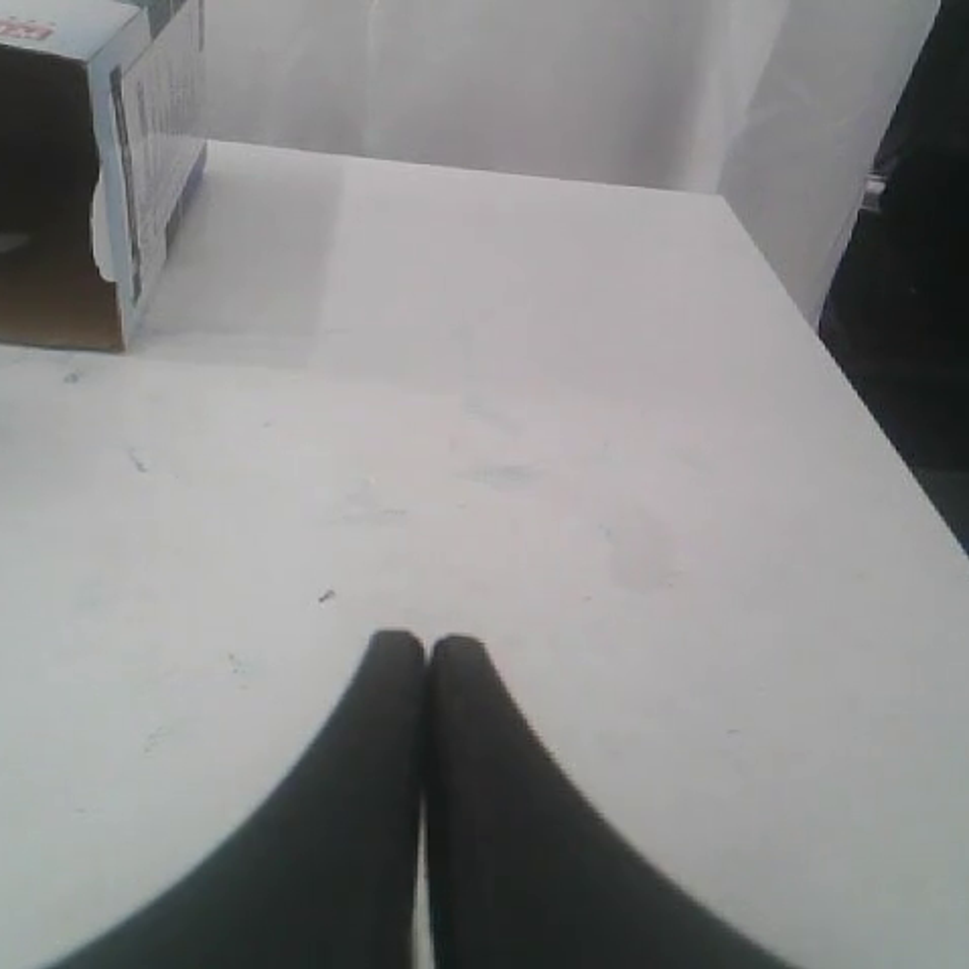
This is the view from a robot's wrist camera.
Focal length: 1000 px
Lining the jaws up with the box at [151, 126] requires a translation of 12.5 centimetres left and 4.7 centimetres up.
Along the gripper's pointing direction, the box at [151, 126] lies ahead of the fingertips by 39.6 centimetres.
